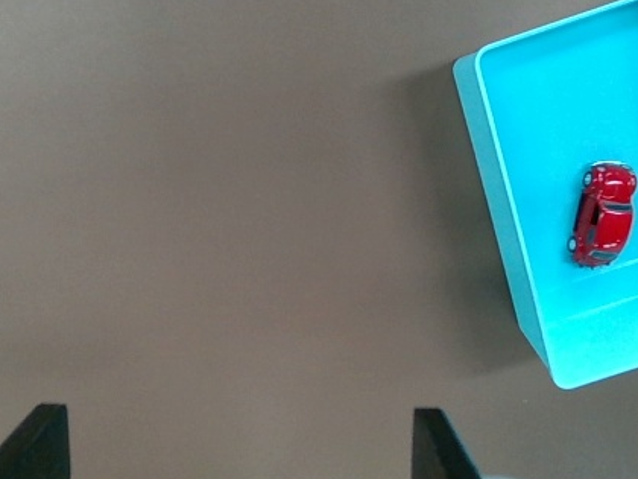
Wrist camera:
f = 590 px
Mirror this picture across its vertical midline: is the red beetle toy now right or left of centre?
left
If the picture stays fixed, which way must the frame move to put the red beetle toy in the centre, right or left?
right
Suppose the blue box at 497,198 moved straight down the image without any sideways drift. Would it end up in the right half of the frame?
yes
